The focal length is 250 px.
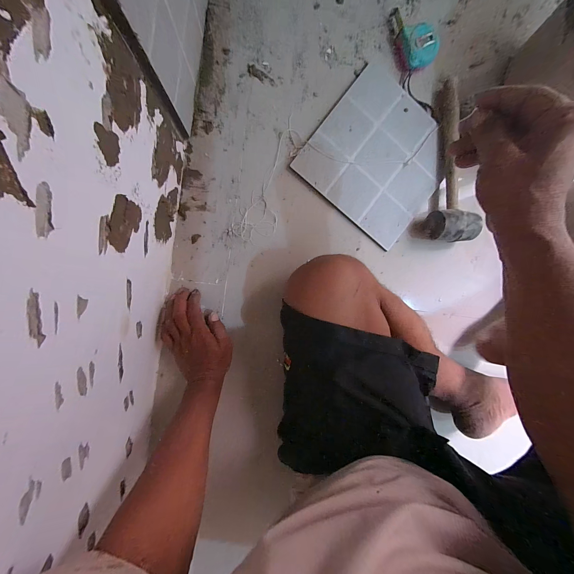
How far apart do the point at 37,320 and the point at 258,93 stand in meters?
0.47

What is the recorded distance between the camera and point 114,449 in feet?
1.18

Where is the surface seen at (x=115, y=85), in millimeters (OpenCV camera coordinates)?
(-173, -203, 255)

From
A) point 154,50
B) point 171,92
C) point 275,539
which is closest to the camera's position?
point 275,539

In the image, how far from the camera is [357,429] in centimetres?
36.7

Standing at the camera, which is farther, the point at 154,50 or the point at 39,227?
the point at 154,50

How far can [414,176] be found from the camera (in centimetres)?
49.1

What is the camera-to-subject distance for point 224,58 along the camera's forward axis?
1.460ft

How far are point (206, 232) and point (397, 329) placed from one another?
36.8cm

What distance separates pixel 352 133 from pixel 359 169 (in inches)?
2.63

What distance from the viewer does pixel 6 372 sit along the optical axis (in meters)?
0.18

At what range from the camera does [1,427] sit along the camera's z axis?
0.19 meters

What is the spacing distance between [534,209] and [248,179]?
39.9 centimetres

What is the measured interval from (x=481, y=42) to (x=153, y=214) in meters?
0.69

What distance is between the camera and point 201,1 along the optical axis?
0.41 meters

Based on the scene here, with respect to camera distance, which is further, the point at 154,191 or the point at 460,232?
the point at 460,232

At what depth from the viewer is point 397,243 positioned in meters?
0.50

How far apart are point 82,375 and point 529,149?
48.4 cm

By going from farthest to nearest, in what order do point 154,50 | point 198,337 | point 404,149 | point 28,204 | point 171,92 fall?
1. point 404,149
2. point 198,337
3. point 171,92
4. point 154,50
5. point 28,204

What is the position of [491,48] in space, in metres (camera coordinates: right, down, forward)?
(0.394, -0.461, 0.490)

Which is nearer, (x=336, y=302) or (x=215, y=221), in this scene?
(x=336, y=302)

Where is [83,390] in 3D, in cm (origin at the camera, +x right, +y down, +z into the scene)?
(-21.9, 11.1, 27.3)

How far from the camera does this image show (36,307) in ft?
0.66
